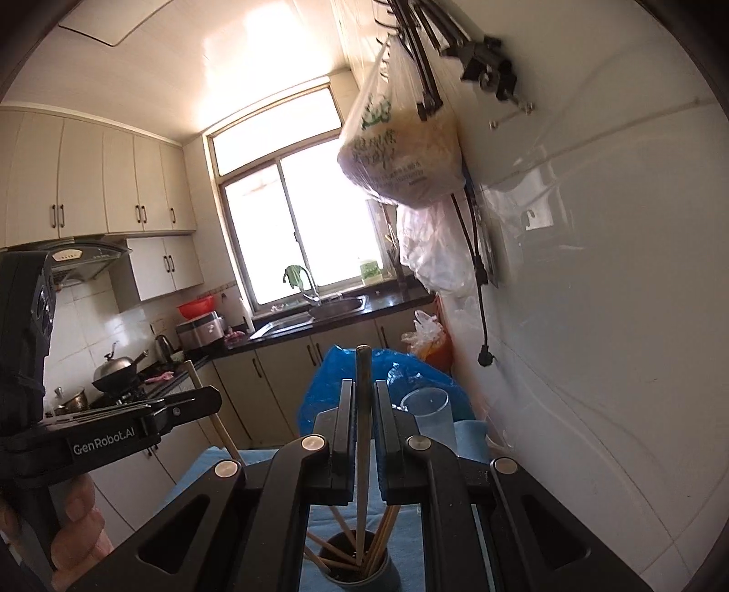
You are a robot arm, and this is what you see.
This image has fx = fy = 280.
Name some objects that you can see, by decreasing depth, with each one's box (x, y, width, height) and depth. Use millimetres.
red plastic basin: [177, 295, 38, 25], 1868 mm
stainless steel sink: [250, 312, 63, 28], 1751 mm
black electric kettle: [154, 334, 20, 29], 1642 mm
stainless steel sink: [308, 296, 59, 26], 1619 mm
silver rice cooker: [176, 311, 50, 41], 1541 mm
white plastic bag: [401, 310, 46, 50], 1203 mm
blue plastic bag: [298, 346, 177, 90], 740 mm
white plastic bag: [396, 200, 79, 96], 603 mm
clear plastic cup: [400, 387, 57, 67], 428 mm
white plastic bag: [338, 36, 126, 173], 405 mm

